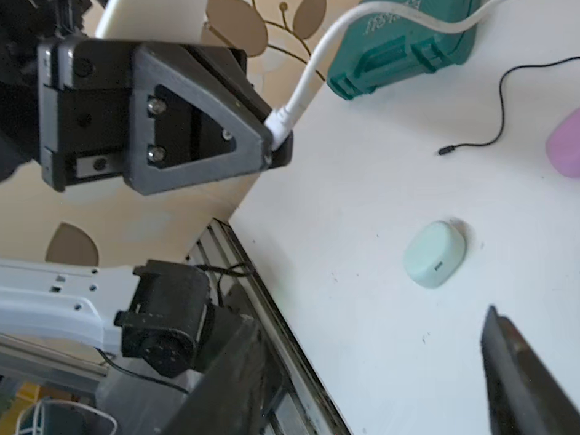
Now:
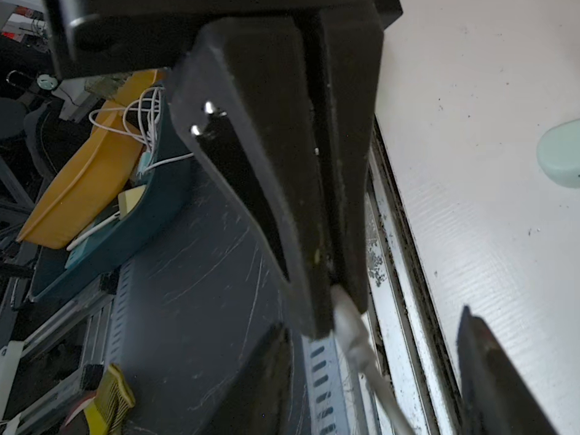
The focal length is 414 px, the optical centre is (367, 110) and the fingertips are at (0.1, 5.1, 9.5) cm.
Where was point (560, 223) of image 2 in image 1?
[439, 316]
